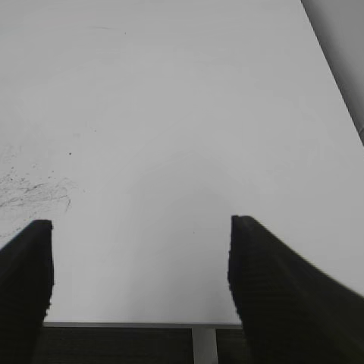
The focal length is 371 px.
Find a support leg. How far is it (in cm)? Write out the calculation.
Location: (205, 345)
Edge pixels: (192, 346), (215, 344)
Span in the image = sqrt((215 - 192)**2 + (346 - 344)**2) = 23 px
True span ~ 5.9 cm
Distance from the camera = focal length * true span / span in the image = 371 * 5.9 / 23 = 95.2 cm
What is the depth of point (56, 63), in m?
0.536
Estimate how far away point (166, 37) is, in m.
0.573
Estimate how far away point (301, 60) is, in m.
0.538
